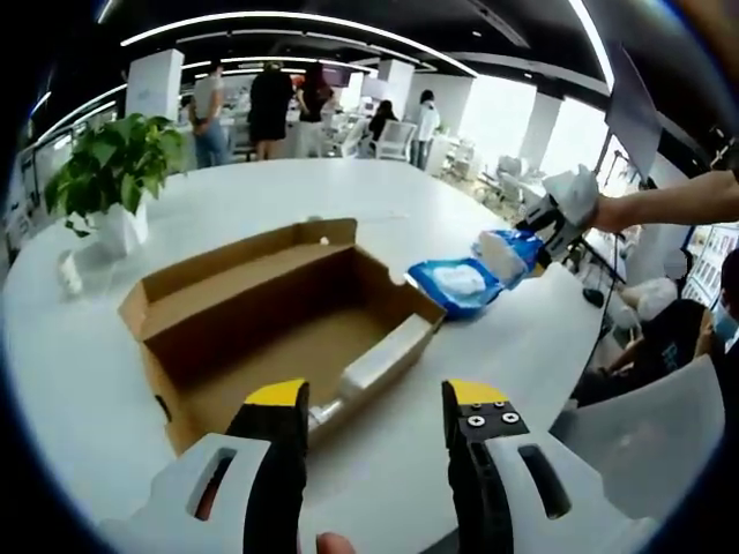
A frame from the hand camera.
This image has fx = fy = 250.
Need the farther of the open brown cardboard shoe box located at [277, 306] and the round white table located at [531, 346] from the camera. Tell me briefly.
The round white table.
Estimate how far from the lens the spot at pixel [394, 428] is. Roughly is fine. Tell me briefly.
Approximately 23 cm.
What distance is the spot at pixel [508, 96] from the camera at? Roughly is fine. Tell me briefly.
The camera is 373 cm from the spot at pixel [508, 96].
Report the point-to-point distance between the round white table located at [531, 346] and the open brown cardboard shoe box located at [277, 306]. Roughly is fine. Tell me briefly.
About 41 cm.
